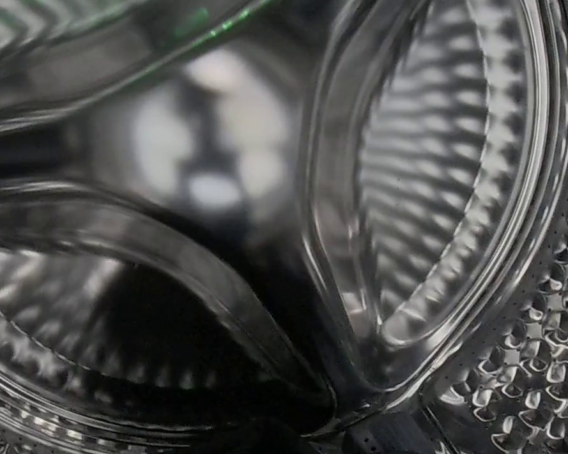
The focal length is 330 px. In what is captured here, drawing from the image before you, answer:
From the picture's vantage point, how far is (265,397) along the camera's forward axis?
0.231 meters

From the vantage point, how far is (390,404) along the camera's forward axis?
0.254 meters

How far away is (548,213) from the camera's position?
220 millimetres

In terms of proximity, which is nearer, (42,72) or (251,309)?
(42,72)

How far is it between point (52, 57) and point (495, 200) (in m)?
0.310

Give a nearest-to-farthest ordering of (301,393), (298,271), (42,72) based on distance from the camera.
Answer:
(42,72), (298,271), (301,393)

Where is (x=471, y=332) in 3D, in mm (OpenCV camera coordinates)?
(160, 82, 247)

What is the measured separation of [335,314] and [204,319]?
0.273 feet

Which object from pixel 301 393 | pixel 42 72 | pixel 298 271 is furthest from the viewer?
pixel 301 393

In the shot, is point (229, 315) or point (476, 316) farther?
point (476, 316)

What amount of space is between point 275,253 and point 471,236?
0.193 meters

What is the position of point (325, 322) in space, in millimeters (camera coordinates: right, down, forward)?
(27, 61, 208)

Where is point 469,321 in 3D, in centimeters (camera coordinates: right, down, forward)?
(16.0, 7.4, 25.3)

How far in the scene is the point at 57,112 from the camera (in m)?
0.134

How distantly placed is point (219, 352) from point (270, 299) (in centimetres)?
5.4

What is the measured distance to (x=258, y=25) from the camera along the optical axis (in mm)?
138

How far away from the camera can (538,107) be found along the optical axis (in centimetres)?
21.8

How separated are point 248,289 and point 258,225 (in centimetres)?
3.7

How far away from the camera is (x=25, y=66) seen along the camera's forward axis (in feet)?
0.414

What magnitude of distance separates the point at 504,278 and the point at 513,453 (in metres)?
0.138

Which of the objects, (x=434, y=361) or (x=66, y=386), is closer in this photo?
(x=66, y=386)

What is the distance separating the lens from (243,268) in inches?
6.89

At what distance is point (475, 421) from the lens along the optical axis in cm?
20.1
